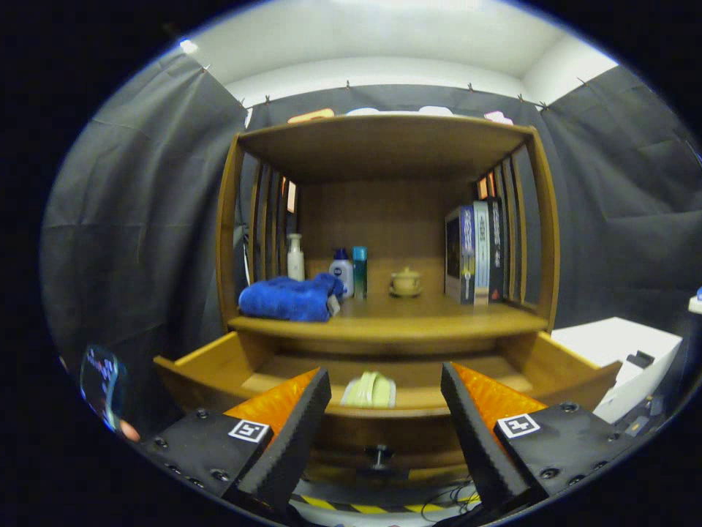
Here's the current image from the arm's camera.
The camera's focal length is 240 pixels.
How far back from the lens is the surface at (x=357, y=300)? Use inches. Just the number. 23.0
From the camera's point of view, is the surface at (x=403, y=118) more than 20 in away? no
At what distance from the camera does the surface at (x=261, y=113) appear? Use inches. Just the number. 41.0
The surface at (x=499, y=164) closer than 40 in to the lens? yes
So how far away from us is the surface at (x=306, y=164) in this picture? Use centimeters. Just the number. 53.6
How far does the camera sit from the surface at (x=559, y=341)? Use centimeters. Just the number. 45.7
